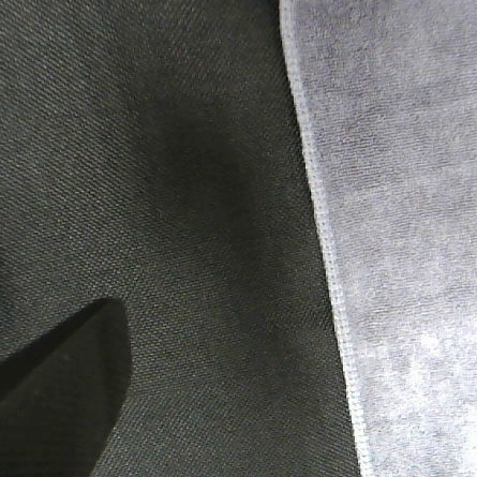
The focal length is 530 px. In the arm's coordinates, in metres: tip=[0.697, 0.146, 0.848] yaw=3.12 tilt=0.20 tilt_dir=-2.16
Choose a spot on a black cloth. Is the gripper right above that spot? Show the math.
Black cloth: pixel (139, 174)
Where the gripper would land: (281, 218)
Gap right in the image ~ -0.059 m
Gap up in the image ~ 0.019 m
Image right, in the arm's axes = (cos(yaw), sin(yaw)) = (cos(3.12), sin(3.12)) = (-1.000, 0.022)
Image up, in the arm's axes = (-sin(yaw), cos(yaw)) = (-0.022, -1.000)
Move = gap right * image right + gap up * image up = -0.059 * (-1.000, 0.022) + 0.019 * (-0.022, -1.000) = (0.059, -0.020) m
Goal = tip + move = (0.697, 0.146) + (0.059, -0.020) = (0.756, 0.126) m
Distance to move = sqrt(0.059**2 + (-0.020)**2) = 0.062 m
Lined up (within 0.02 m)? 0.062 >= 0.02, so no
